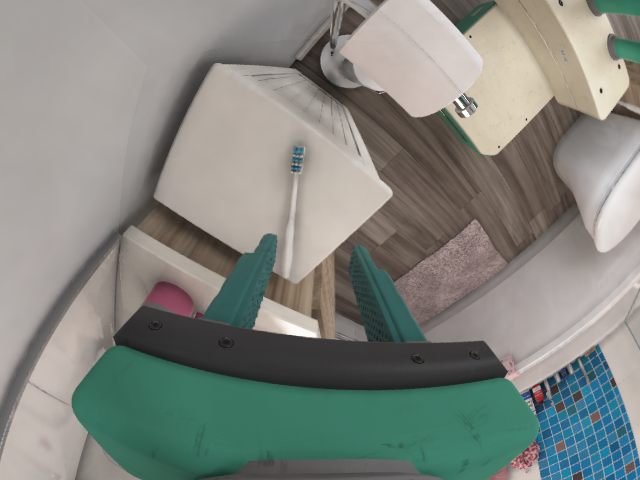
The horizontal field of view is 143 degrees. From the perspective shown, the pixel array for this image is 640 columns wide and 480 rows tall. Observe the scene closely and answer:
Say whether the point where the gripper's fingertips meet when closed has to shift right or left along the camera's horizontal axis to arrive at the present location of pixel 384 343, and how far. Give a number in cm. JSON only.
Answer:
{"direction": "right", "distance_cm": 2.6}

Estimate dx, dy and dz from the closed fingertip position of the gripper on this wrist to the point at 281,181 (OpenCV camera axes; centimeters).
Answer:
(-3.7, -7.4, 6.2)

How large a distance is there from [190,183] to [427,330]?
1586 mm

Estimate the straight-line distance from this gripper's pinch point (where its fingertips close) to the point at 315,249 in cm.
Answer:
11.8

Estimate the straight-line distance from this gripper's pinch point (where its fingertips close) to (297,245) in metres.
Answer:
0.12

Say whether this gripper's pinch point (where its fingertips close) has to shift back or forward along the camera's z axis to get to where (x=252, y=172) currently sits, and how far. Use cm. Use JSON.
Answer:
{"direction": "forward", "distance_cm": 5.6}

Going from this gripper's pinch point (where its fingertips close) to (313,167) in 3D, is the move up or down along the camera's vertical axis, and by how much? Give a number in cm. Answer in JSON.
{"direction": "up", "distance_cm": 8.7}

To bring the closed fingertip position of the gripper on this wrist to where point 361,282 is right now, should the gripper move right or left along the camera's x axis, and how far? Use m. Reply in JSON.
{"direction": "right", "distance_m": 0.032}

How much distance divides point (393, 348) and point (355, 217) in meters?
0.23

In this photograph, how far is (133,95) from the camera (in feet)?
0.45

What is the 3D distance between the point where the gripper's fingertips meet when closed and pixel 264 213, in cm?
11.5

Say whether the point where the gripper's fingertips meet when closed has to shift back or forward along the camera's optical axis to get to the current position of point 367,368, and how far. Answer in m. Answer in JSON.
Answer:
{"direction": "back", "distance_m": 0.142}

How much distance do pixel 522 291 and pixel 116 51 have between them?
1.55m

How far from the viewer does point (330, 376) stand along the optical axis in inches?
2.41

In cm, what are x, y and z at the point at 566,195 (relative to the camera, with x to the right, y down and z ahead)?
(132.4, -23.9, 90.4)

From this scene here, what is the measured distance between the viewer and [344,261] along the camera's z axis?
1.22 metres

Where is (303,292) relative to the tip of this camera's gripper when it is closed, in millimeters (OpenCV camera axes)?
(-23, 79, 222)

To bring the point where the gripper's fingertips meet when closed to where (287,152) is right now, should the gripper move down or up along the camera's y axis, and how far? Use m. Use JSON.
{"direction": "up", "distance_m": 0.101}

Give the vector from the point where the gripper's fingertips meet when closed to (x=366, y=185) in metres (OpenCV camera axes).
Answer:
(0.055, -0.070, 0.062)

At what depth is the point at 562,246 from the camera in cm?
90.4
